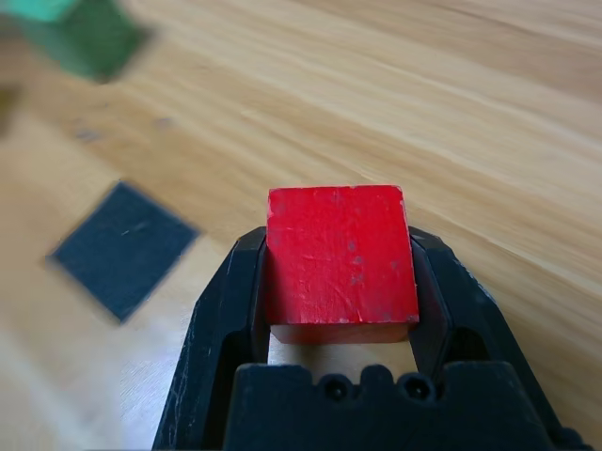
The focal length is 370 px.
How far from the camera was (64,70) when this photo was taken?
0.697ft

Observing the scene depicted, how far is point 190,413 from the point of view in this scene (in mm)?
63

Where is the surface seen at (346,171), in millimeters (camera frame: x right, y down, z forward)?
(21, -23, 155)

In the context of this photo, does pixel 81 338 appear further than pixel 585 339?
Yes

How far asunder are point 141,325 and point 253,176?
0.246ft

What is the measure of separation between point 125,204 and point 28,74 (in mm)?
128

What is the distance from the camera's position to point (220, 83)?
0.625ft

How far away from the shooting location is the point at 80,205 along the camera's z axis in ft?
0.552

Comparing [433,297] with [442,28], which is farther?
[442,28]

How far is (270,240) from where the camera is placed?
4.24 inches

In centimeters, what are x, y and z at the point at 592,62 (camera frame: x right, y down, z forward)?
(13.2, -7.3, 16.1)

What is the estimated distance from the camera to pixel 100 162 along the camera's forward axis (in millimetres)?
179

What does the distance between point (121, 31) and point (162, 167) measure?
0.091 meters

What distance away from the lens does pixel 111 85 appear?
202 millimetres

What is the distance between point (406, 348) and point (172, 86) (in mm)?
170

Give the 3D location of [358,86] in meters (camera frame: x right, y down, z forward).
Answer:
(0.030, -0.067, 0.175)

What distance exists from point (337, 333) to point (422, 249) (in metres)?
0.035

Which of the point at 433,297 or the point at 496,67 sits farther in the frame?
the point at 496,67

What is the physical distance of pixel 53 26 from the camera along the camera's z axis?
0.566 ft

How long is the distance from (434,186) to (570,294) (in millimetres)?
58

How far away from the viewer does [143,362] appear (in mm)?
132

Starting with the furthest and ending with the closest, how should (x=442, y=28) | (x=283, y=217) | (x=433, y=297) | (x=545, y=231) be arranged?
(x=442, y=28) > (x=545, y=231) > (x=283, y=217) > (x=433, y=297)

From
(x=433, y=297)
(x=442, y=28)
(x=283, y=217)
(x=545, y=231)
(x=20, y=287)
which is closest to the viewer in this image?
(x=433, y=297)
